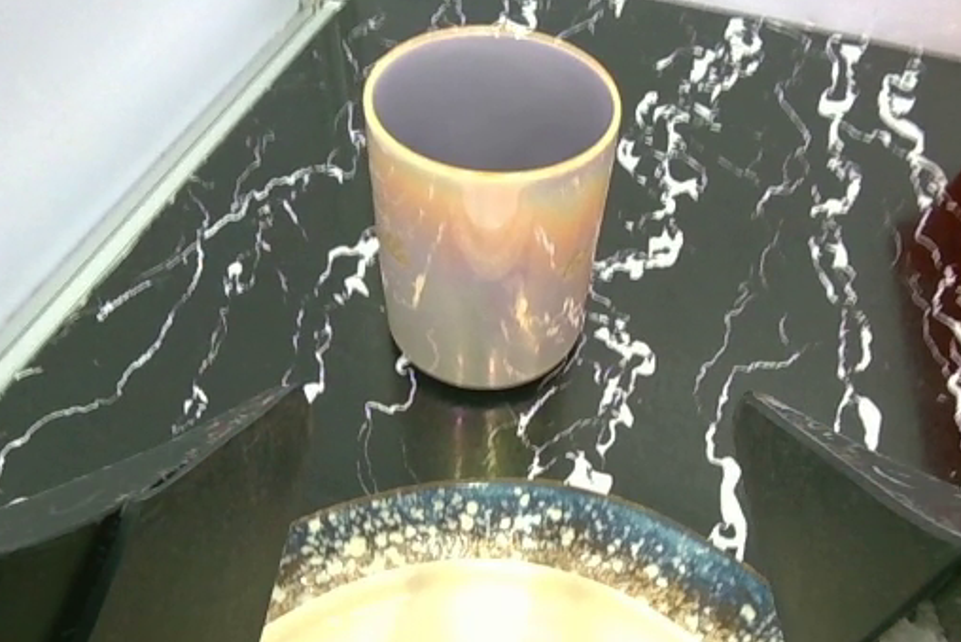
Q1. Looking at the gripper camera image, is the mauve cup wider than 6 cm?
(1) Yes
(2) No
A1. (1) Yes

Q2. Which direction in the image, down or up, should the speckled grey plate @ x=617, y=544 be moved toward the mauve cup?
(1) up
(2) down
A2. (1) up

